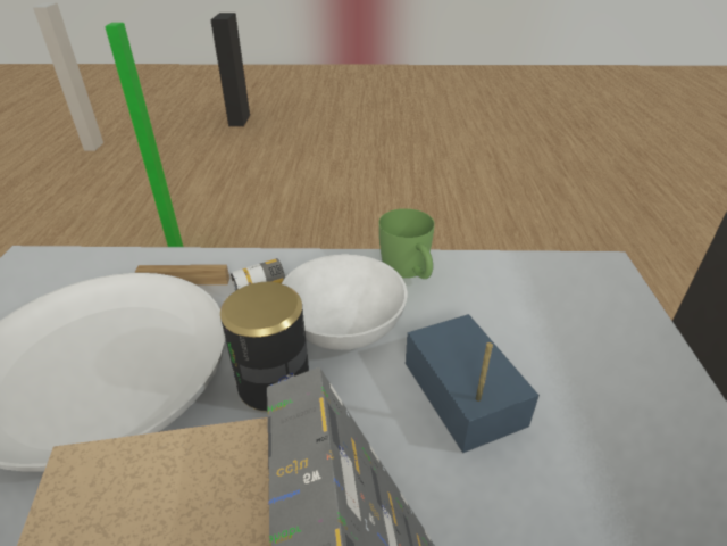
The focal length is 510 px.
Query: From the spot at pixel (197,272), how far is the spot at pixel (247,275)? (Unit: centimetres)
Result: About 7.3 centimetres
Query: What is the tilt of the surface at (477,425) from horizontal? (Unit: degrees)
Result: About 90°
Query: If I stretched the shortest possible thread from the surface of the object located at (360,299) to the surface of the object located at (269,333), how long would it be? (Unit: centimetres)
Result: About 0.4 centimetres
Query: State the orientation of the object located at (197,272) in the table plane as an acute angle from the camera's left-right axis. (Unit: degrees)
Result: About 1°
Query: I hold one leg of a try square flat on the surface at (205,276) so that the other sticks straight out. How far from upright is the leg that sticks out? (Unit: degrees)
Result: About 88°
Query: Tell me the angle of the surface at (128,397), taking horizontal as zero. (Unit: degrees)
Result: About 0°
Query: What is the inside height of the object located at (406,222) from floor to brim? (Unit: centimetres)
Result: About 6.2 centimetres
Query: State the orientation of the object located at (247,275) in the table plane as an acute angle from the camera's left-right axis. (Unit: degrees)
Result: About 29°
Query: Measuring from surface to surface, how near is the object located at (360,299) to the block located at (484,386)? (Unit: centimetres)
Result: About 2.0 centimetres
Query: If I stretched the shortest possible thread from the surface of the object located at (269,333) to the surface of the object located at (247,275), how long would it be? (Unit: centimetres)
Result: About 10.7 centimetres
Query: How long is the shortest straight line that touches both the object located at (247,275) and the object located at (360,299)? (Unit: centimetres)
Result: About 4.0 centimetres
